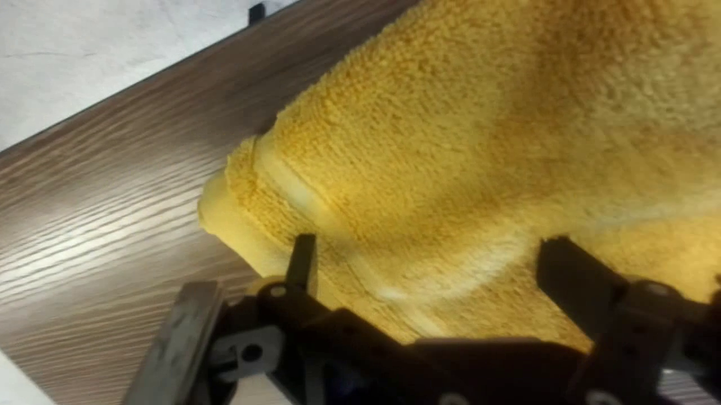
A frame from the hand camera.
Q1. Could you estimate how far the orange towel at (x=428, y=129) is from the camera? Give it in metres.
A1. 0.135 m from the camera.

Q2. What is the distance between the camera and the dark brown wood-grain table at (x=129, y=185)? Give it in metres.
A2. The dark brown wood-grain table at (x=129, y=185) sits about 0.194 m away.

Q3. Can you tell how far the point at (x=507, y=163) is from the camera? Give it in metres.
A3. 0.137 m from the camera.

